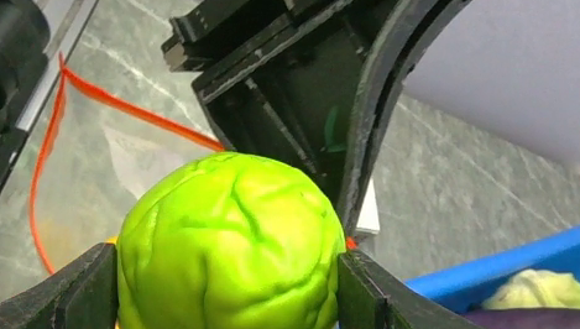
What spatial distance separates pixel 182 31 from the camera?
0.18m

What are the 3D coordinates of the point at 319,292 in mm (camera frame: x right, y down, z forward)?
(7, 31, 130)

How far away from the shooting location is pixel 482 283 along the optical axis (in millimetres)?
430

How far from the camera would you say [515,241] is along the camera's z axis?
65.8 cm

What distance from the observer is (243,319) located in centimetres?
12.1

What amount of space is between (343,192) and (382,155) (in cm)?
44.4

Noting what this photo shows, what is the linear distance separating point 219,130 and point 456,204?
49.9 cm

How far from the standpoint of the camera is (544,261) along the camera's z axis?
1.591 feet

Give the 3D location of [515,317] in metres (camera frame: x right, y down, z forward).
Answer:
(0.160, 0.109, 0.388)

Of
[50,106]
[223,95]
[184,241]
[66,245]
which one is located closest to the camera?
[184,241]

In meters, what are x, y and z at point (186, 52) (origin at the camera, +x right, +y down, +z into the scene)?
(-0.036, -0.038, 0.183)

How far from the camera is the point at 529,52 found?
2.181 feet

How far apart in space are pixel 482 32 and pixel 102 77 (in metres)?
0.43

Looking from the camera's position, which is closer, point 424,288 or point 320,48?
point 320,48

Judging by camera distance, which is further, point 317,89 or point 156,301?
point 317,89

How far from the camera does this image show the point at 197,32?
0.18m

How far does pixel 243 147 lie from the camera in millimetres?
205

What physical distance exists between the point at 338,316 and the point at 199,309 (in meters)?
0.04

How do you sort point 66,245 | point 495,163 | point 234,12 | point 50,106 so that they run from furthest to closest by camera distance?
1. point 495,163
2. point 50,106
3. point 66,245
4. point 234,12

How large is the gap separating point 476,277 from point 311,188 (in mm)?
319

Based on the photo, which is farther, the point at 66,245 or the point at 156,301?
the point at 66,245

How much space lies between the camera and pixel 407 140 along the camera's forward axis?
663mm

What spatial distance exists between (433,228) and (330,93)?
0.45 m
